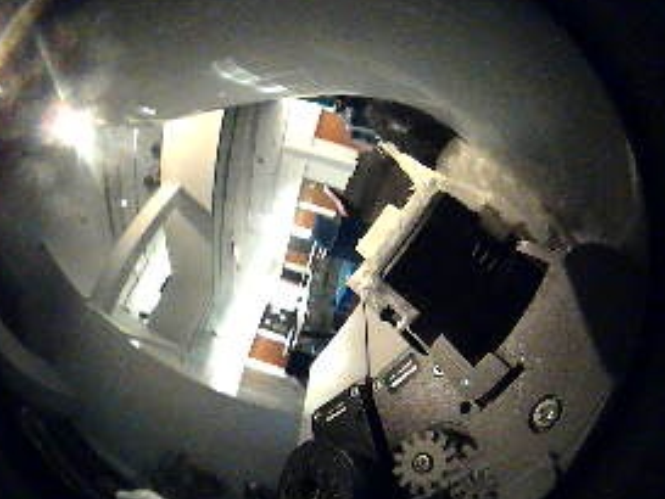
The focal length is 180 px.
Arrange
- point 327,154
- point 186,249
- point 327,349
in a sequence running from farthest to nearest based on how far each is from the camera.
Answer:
point 327,154 → point 186,249 → point 327,349

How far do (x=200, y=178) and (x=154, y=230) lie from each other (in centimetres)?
138.8

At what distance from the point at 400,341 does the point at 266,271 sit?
6.664 meters

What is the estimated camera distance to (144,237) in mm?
2299

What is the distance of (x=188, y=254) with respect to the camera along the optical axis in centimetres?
371.8

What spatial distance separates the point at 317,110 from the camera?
4675mm

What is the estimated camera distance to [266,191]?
549.8 cm

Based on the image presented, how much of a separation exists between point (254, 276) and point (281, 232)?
193.4 cm

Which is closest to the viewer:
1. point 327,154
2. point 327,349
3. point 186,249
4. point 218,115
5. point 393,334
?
point 393,334

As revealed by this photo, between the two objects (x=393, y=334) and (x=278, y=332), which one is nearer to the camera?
(x=393, y=334)

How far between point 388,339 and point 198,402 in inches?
93.38

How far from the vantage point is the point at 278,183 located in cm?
571.5

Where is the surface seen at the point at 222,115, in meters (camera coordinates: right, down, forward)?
(-1.920, -2.473, 2.507)

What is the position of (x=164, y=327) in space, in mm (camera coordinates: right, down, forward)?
(-4171, 1995, 3243)

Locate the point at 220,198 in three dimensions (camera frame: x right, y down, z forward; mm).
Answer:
(-2402, -1129, 3472)

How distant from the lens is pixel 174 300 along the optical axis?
3.667 meters

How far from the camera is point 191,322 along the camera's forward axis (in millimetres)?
3547

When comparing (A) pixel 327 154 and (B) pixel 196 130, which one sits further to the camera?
(A) pixel 327 154

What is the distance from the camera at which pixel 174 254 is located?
12.278ft

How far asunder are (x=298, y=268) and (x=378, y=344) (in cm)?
610.6

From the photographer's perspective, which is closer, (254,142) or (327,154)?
(254,142)

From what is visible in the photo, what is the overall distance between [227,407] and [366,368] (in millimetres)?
2092

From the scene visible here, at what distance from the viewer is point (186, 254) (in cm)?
371.9
